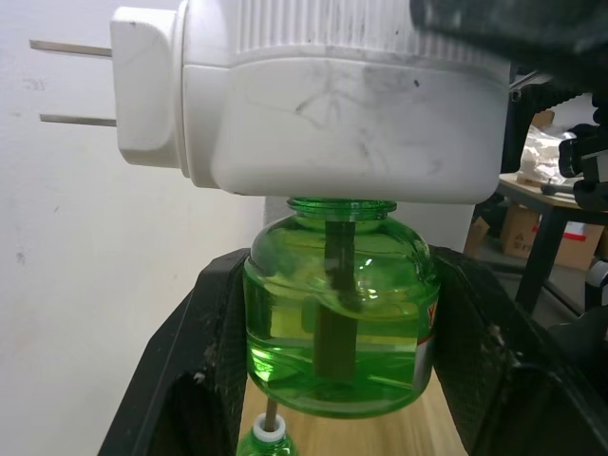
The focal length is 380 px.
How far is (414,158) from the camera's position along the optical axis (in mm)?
58

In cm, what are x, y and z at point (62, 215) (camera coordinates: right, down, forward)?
(-11.8, -0.7, 18.1)

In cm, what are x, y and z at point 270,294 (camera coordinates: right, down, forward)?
(-0.6, 1.3, 7.3)

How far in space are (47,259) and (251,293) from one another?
152mm

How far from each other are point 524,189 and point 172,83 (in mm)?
1209

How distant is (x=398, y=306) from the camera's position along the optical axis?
72 millimetres

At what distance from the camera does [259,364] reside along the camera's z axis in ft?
0.254

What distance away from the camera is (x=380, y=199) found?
6.1 cm

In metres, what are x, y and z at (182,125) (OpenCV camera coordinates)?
(-0.020, -0.017, 0.062)

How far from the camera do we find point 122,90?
6.2cm

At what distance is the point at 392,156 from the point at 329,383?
4.7cm

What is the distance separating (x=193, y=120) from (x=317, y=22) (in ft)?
0.080

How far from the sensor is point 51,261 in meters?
0.180

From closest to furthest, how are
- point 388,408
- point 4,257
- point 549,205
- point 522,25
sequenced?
point 522,25 → point 388,408 → point 4,257 → point 549,205

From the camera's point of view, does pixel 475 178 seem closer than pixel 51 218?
Yes

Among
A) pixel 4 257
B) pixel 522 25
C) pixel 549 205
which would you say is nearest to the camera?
pixel 522 25

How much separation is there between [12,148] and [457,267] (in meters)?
0.171

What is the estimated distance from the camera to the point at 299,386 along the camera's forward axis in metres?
0.075

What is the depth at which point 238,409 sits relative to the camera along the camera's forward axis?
0.232ft

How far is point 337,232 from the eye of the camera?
72 mm

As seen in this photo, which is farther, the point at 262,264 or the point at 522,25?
the point at 262,264
